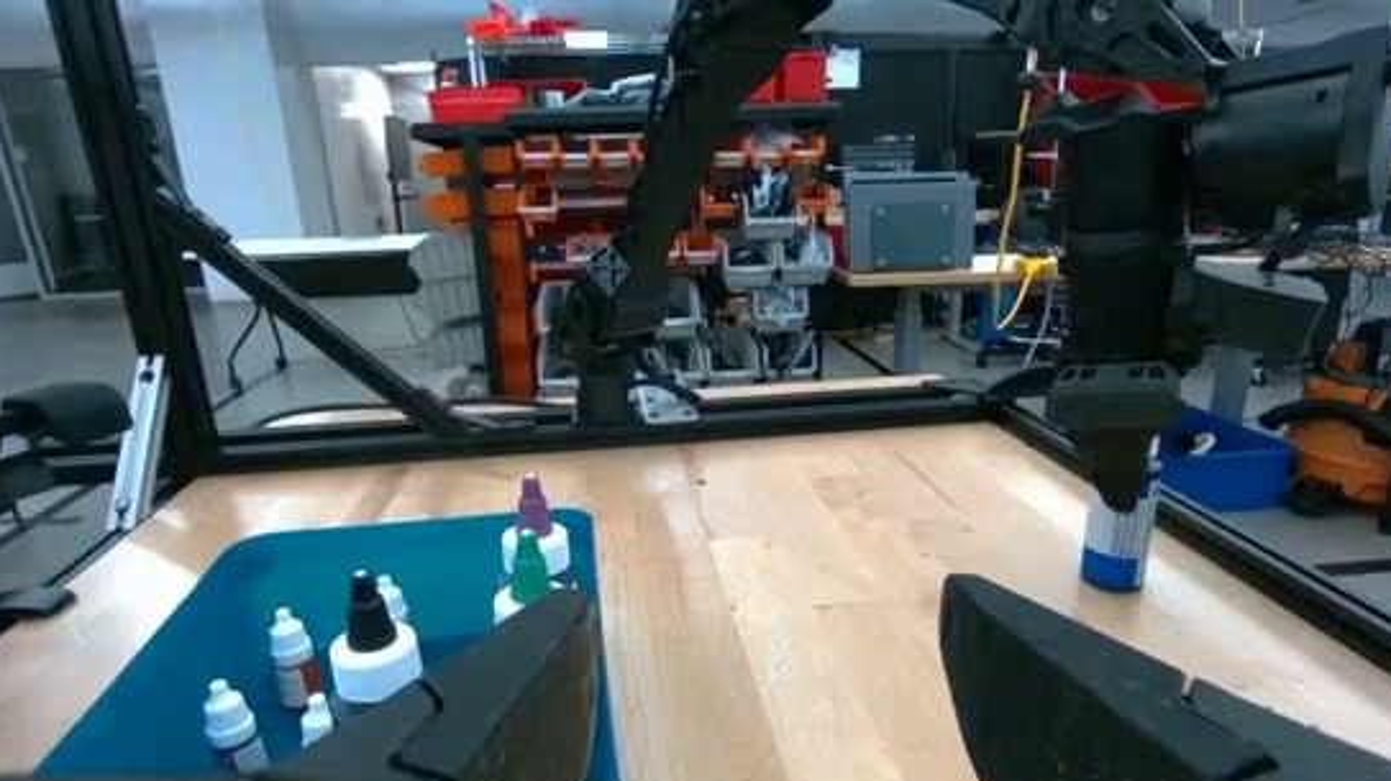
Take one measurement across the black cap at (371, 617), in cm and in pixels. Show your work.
True size ≈ 2.3 cm
Endpoints: (371, 579), (371, 651)
Size in the image = 651 - 579 = 72 px
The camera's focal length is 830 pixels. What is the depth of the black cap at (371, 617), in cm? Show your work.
Distance from the camera = focal length · true size / size in the image = 830 · 2.3 / 72 = 26.5 cm
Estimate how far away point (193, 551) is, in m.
0.576
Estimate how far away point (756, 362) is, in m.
2.362
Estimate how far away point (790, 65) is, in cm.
204.3
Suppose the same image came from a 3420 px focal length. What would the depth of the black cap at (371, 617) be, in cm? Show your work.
Distance from the camera = focal length · true size / size in the image = 3420 · 2.3 / 72 = 109.2 cm
